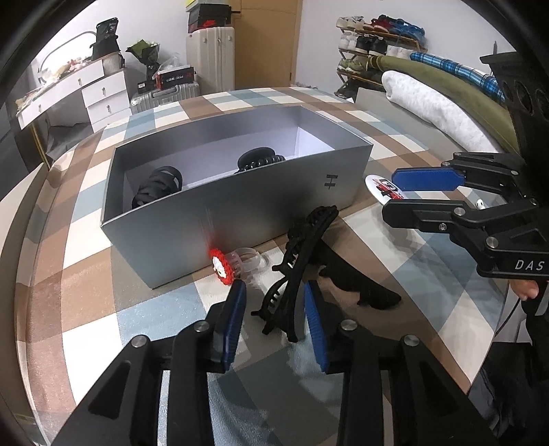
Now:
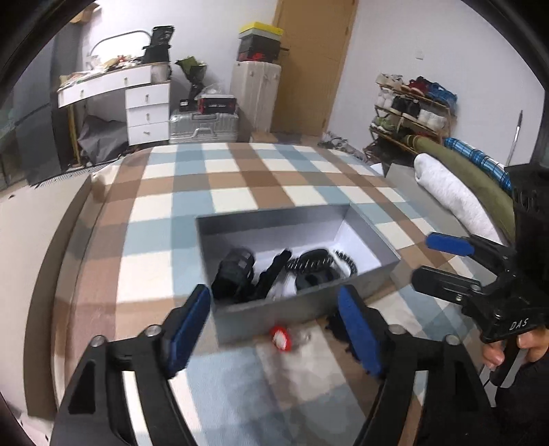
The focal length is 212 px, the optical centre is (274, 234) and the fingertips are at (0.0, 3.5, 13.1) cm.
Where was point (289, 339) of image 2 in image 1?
[234, 264]
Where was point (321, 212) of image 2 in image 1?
[266, 117]
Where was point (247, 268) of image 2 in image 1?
[169, 183]
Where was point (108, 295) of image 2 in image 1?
[57, 265]
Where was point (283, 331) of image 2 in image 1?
[223, 253]
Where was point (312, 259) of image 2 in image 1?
[255, 160]
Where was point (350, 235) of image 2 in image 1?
[309, 141]
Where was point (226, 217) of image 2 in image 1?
[149, 141]
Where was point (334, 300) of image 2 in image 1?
[286, 203]
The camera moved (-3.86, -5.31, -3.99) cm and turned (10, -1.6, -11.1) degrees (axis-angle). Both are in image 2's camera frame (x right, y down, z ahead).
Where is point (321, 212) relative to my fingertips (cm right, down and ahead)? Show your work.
Match in image 1: (266, 117)
Lens distortion: too large to triangulate
Estimated depth ≈ 23.7 cm
Right of the camera ≈ 5.4 cm
Down from the camera ≈ -2.5 cm
From the fingertips = (right, down, depth) - fingertips = (5.4, -2.5, 23.7) - (0.0, 3.5, 13.1) = (5.4, -6.0, 10.6) cm
Is that point where the fingertips would close? no
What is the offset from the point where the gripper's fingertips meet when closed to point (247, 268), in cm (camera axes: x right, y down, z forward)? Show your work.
Match in image 1: (169, 183)
Lens distortion: too large to triangulate
Estimated depth ≈ 17.2 cm
Right of the camera = (x - centre x) × depth / focal length = (247 - 274) × 17.2 / 212 = -2.2 cm
Down from the camera = (y - centre y) × depth / focal length = (268 - 234) × 17.2 / 212 = 2.8 cm
From the fingertips = (right, down, depth) - fingertips = (-2.2, 2.8, 17.2) - (0.0, 3.5, 13.1) = (-2.2, -0.7, 4.1) cm
Is that point where the fingertips would close? no
